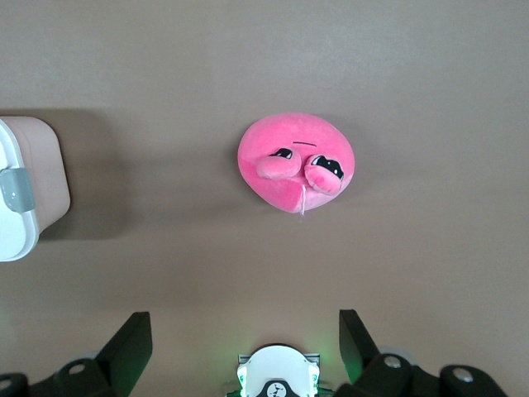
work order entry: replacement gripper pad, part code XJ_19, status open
How much should the claw move across and up or down to aim at the toy at (296, 162)?
right 5.1 centimetres, up 7.8 centimetres
In 3D, how far are the fingertips from the box at (28, 194)?
44.5 centimetres
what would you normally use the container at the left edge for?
storing food or small items
Along the gripper's axis, how far is the toy at (296, 162) ahead of the jaws?
25.9 centimetres
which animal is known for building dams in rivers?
the beaver
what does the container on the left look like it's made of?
plastic
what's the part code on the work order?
XJ_19
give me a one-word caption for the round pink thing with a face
plushie
